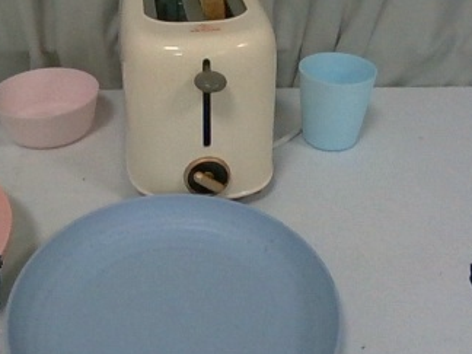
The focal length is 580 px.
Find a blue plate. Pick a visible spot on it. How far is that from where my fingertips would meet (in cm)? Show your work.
Where the fingertips would meet: at (212, 252), depth ≈ 10.0 cm
Blue plate: at (174, 322), depth ≈ 40.6 cm
Forward = object depth - fingertip depth = 40.6 - 10.0 = 30.6 cm
Right of the fingertips ≈ -0.3 cm
Down from the fingertips ≈ 11.8 cm
Total distance = √(forward² + right² + down²) = √(30.6² + (-0.3)² + 11.8²) = 32.8 cm
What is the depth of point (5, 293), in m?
0.442
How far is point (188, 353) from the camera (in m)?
0.385
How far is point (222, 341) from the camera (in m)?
0.392
